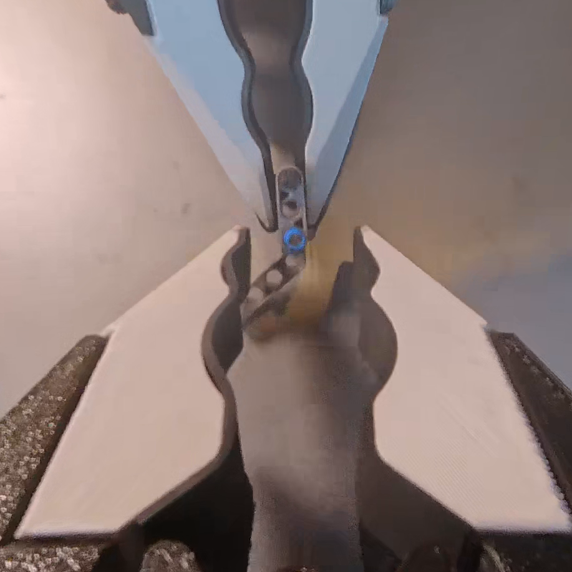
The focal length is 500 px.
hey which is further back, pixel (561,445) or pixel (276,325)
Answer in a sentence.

Depth comparison of pixel (561,445) and pixel (276,325): the farther is pixel (276,325).

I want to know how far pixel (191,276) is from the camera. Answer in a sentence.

The camera is separated from pixel (191,276) by 4.5 in.

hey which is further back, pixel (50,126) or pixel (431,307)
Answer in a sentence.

For pixel (50,126) versus pixel (431,307), the deeper object is pixel (50,126).

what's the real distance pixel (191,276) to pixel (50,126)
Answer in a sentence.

The direct distance between pixel (191,276) and pixel (50,126) works out to 4.5 in.

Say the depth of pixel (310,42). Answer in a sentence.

Measured from the camera, pixel (310,42) is 5.3 in away.

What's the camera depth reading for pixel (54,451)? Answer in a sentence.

Pixel (54,451) lies at roughly 2.9 in from the camera.

